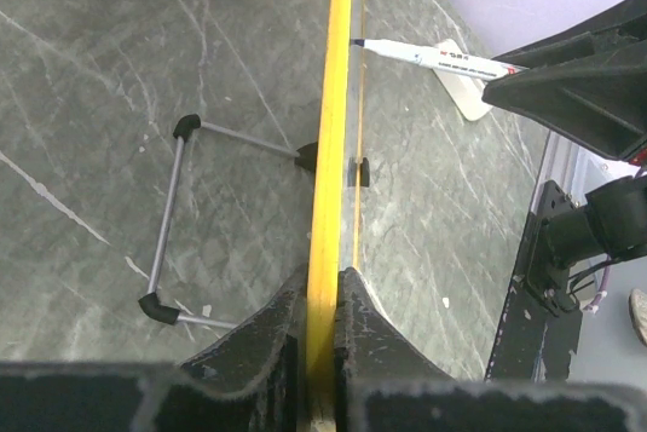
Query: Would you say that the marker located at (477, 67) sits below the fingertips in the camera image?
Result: No
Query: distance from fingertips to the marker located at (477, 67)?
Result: Approximately 0.161 m
